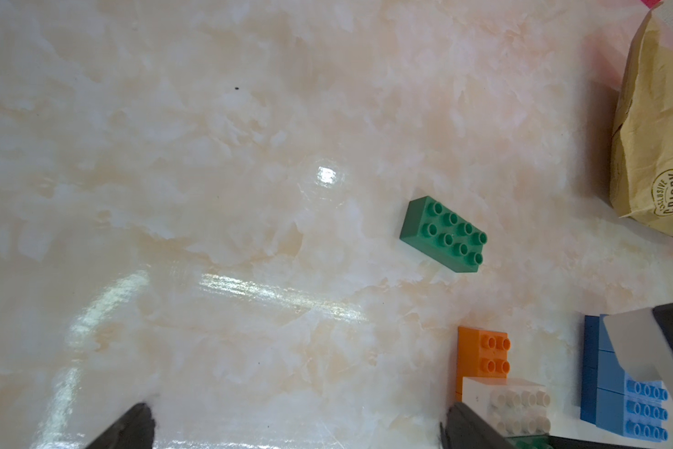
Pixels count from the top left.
Taken left-right from the claw, the white lego brick located at (510, 402) is located 0.14 m right.
The side offset from the fingertips to the orange brick located at (482, 346) works out to 0.14 m right.
The sideways correction needed to align the end effector with the green brick located at (436, 232) is 0.10 m right.
The white lego brick located at (510, 402) lies at roughly 0.21 m from the camera.
